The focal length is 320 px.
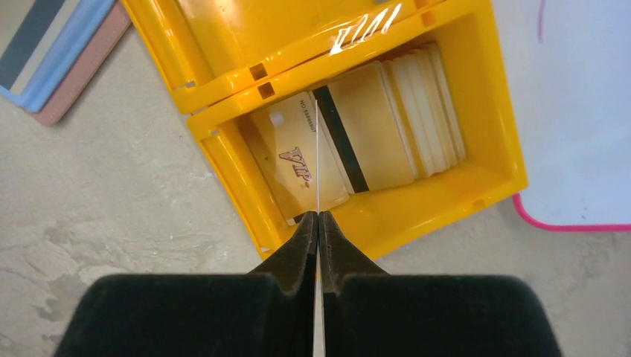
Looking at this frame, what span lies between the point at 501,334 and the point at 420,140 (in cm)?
20.5

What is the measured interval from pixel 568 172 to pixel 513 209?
0.080 metres

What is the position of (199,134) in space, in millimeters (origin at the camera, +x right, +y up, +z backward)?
(-75, 30, -196)

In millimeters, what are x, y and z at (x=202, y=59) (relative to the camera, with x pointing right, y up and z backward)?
(-78, 82, -212)

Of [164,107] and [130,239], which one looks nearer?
[164,107]

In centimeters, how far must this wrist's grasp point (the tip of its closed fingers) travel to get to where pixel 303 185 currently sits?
10.1

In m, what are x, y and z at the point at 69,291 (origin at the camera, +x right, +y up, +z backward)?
(-0.202, -0.087, -0.256)

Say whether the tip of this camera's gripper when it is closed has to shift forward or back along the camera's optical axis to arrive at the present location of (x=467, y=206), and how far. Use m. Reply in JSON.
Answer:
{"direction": "forward", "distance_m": 0.044}

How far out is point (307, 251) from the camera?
3.68 inches

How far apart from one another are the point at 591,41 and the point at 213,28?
230 millimetres

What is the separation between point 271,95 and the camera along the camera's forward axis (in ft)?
0.526

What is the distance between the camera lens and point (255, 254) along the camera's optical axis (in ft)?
0.881

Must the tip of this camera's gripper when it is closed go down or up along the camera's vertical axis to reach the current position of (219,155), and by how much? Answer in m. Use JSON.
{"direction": "up", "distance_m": 0.033}

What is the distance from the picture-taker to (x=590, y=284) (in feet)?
1.086

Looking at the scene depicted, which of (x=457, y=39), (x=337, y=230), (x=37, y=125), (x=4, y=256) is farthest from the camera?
(x=4, y=256)

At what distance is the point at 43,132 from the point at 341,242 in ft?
0.782

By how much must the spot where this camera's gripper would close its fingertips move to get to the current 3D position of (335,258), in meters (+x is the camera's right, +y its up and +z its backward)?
(0.006, -0.005, 0.062)

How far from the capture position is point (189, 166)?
0.790ft

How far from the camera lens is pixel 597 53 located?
18.2 cm

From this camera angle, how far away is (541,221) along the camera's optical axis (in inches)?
9.65

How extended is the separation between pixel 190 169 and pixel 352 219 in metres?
0.126

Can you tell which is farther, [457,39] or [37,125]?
[37,125]

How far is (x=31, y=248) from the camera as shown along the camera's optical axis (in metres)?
0.242

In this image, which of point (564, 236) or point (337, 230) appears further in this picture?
point (564, 236)

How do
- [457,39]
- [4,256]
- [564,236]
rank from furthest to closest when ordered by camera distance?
[564,236] > [4,256] > [457,39]

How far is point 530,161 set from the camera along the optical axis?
9.00 inches

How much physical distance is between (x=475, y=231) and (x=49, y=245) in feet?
1.151
